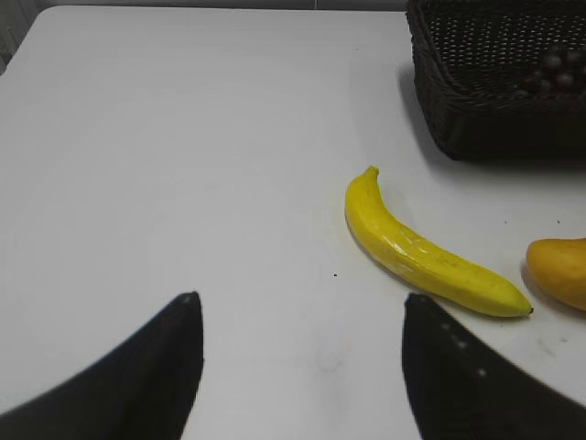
Operator: i need the depth for point (390, 119)
Robot: Close to 0.523 m.
Operator: What's the as-the-crow-flies distance from point (451, 208) to point (525, 127)?
Robot: Looks like 0.101 m.
Operator: How far apart, point to point, are point (443, 405) and point (243, 235)?
Robot: Roughly 0.328 m.
Operator: Find the distance between point (76, 394) and the camera.
Robot: Close to 0.073 m.
Operator: Give an estimate of the distance between point (390, 119) and point (360, 371).
Robot: Estimated: 0.301 m.
Operator: distance from camera to point (443, 405)?
Robot: Its depth is about 0.092 m.
